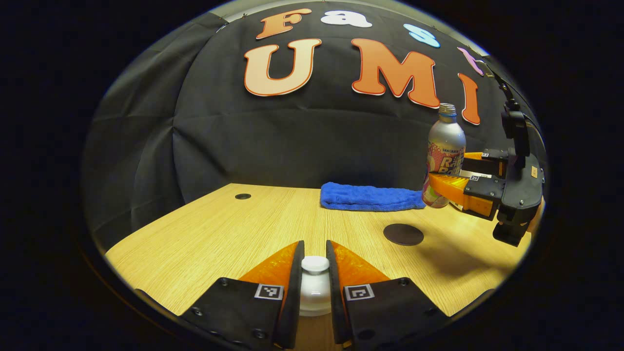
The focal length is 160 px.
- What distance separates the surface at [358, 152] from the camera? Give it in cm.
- Approximately 55.2 cm.
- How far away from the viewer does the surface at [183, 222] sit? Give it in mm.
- It's about 282 mm away.
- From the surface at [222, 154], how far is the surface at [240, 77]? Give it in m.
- About 0.376 m, straight-line.
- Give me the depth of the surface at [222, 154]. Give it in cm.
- It's roughly 56.7 cm from the lens.
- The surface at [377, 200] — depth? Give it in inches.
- 17.4 in.
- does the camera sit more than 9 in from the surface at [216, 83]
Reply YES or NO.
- YES
